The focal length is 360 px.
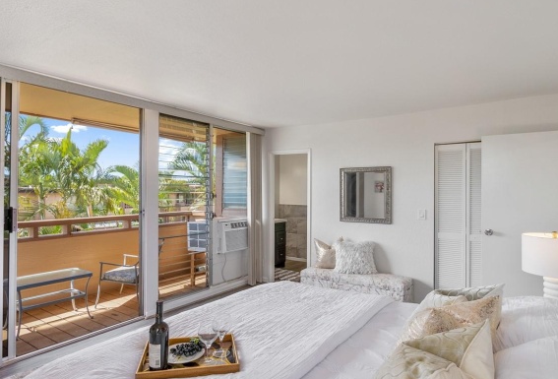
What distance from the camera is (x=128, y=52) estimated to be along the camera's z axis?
8.47 feet

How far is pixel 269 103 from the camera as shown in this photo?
4093mm

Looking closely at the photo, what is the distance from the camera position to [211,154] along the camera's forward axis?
5016 millimetres

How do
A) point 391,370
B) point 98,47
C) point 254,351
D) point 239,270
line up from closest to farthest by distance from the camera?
point 391,370 < point 254,351 < point 98,47 < point 239,270

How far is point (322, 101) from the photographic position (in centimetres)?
399

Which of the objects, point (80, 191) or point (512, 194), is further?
point (80, 191)

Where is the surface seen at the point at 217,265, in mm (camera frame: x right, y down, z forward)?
(-866, 1076, 5159)

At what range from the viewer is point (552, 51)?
2.56 metres

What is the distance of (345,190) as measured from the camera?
501 centimetres

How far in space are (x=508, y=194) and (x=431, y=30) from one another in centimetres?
233

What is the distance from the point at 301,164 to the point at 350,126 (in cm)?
245

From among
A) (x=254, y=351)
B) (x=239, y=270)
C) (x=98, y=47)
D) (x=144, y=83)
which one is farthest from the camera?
(x=239, y=270)

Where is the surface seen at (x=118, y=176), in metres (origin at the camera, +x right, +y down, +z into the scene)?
(-2.17, -0.17, 4.92)

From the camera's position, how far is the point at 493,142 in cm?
382

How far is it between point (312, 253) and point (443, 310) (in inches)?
143

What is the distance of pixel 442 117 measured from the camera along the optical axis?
14.1ft

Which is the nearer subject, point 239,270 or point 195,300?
point 195,300

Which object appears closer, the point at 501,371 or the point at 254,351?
the point at 501,371

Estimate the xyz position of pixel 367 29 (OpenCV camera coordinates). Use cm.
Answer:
(54, -98, 220)

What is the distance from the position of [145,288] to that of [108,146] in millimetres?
2004

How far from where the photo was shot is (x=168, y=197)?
4.53 meters

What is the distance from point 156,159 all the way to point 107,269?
202 cm

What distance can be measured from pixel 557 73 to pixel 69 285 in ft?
18.5
